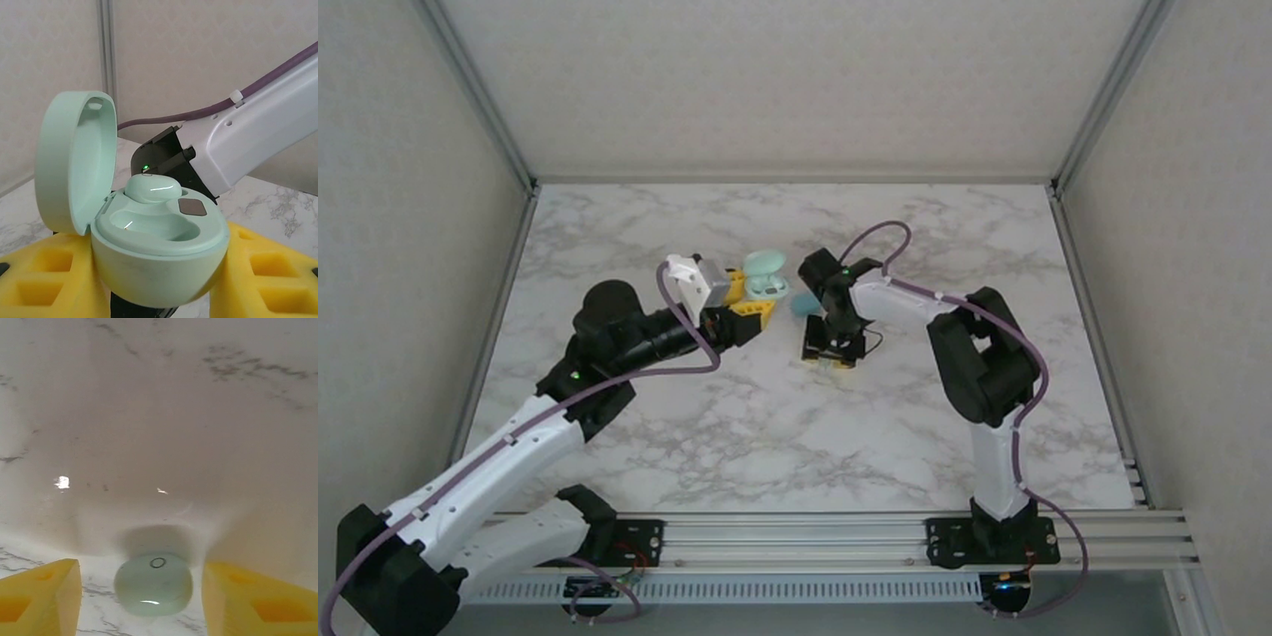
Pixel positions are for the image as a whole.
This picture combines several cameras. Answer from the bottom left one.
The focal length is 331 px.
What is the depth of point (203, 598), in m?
0.093
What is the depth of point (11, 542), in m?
0.104
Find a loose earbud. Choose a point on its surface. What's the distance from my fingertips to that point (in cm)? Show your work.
Where the fingertips would meet: pixel (141, 575), depth ~ 9.3 cm
Loose earbud: pixel (154, 583), depth ~ 8.7 cm
Ahead = object depth - fingertip depth = 8.7 - 9.3 = -0.6 cm
Right of the fingertips ~ 0.3 cm
Down from the fingertips ~ 0.0 cm
Total distance = sqrt(ahead**2 + right**2 + down**2) = sqrt((-0.6)**2 + 0.3**2 + 0.0**2) = 0.7 cm
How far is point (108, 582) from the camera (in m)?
0.104
